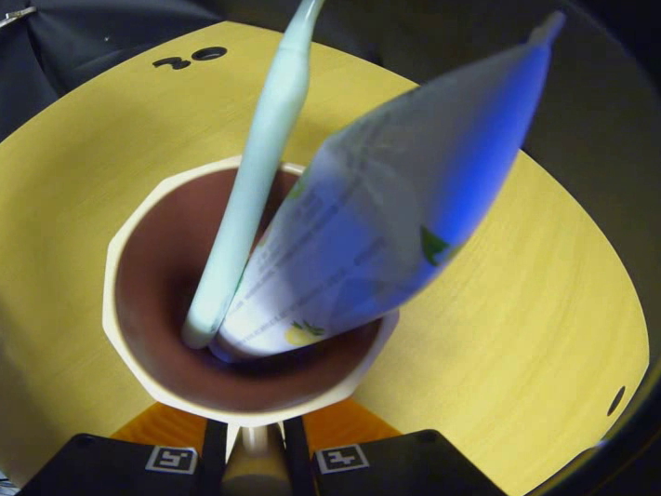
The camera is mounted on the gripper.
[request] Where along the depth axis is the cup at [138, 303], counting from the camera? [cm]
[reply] 7.1cm, roughly.
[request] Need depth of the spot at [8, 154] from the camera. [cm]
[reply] Estimated at 22.6cm.
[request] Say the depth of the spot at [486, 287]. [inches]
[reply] Depth: 8.8in.
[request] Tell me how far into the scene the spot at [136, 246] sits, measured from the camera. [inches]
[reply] It's about 2.9in away.
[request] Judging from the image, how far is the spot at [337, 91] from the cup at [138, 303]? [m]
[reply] Looks like 0.340m.
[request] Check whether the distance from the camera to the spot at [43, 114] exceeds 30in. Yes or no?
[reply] No.
